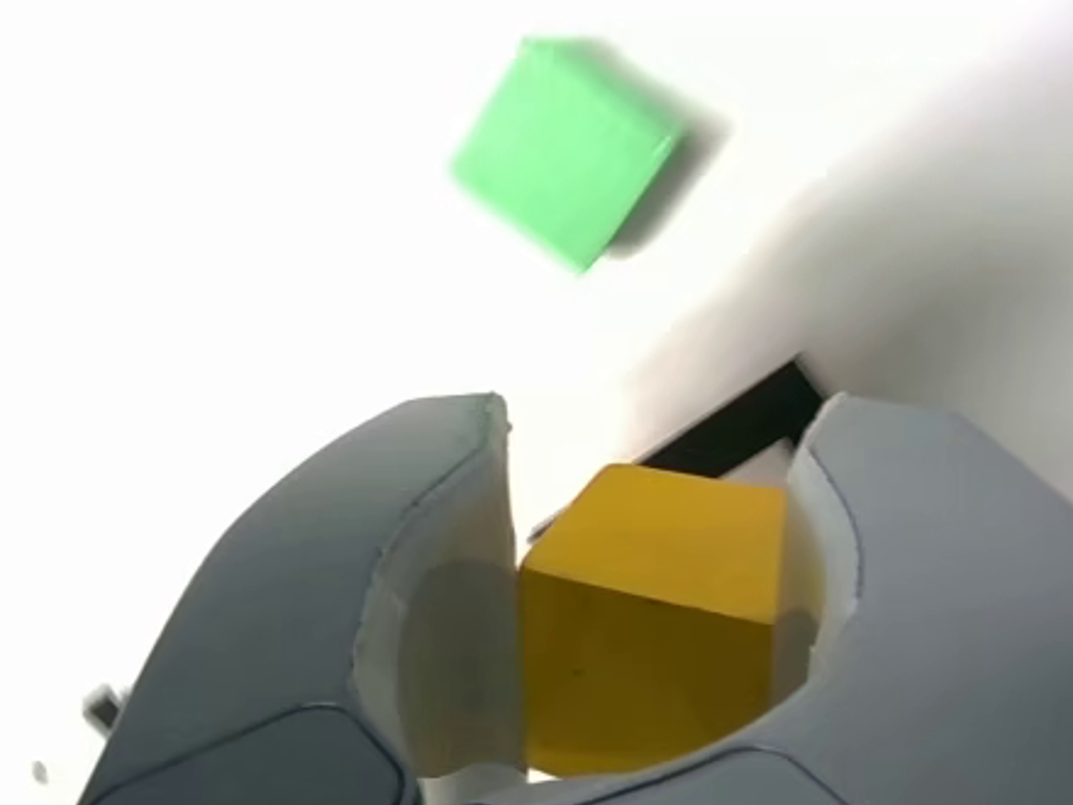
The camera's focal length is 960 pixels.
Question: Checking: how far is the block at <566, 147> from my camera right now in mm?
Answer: 228

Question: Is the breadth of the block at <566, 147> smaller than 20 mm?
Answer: No.

